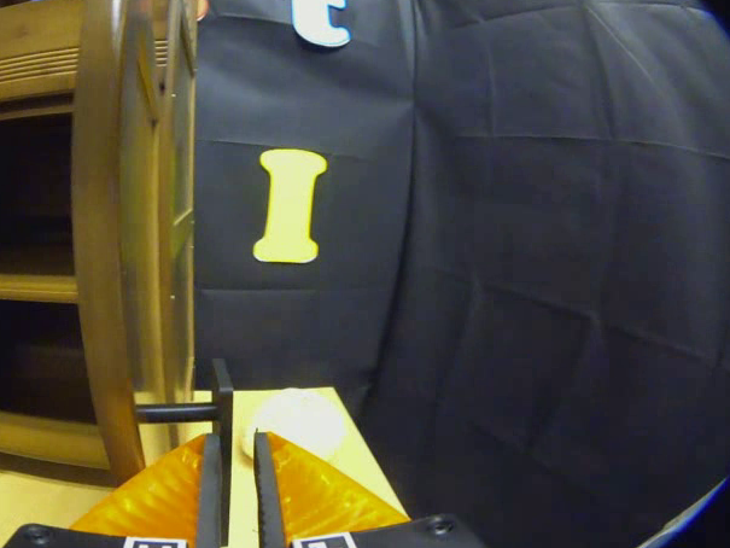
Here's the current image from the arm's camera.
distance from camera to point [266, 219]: 93 centimeters
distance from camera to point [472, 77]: 88 centimeters
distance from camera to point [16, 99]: 22 centimeters
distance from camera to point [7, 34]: 19 centimeters
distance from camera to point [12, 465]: 36 centimeters
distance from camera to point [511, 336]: 84 centimeters
